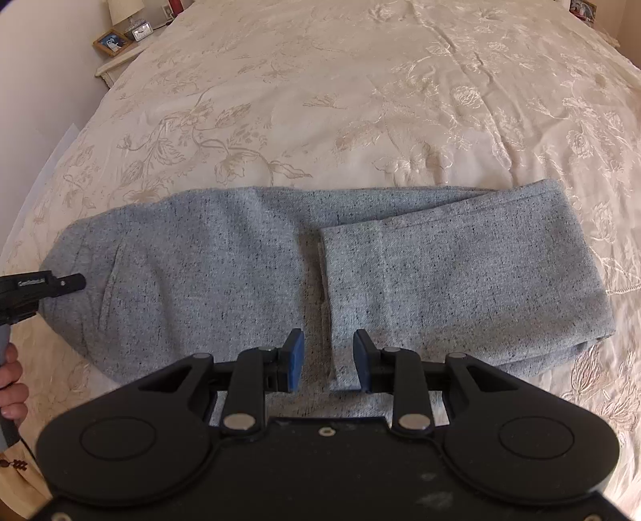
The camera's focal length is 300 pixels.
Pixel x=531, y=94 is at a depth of 14 in.
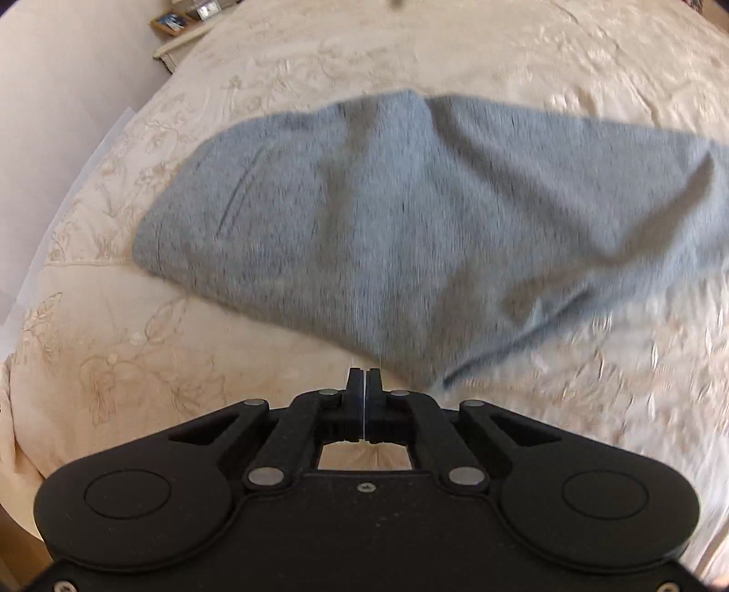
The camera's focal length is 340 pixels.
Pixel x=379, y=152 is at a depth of 10 in.
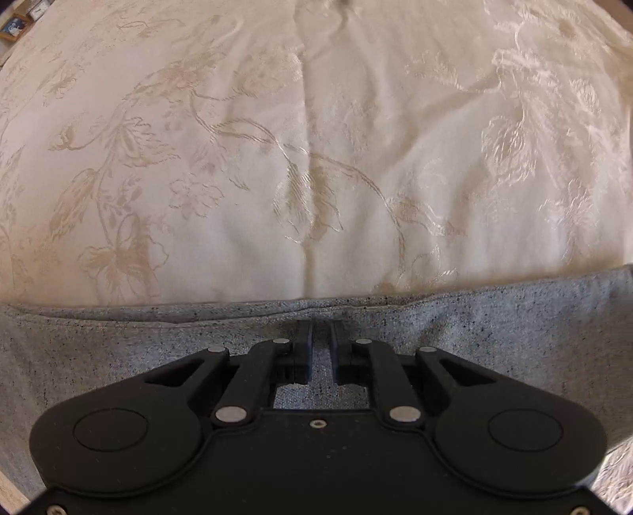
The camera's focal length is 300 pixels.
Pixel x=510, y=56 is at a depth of 8 in.
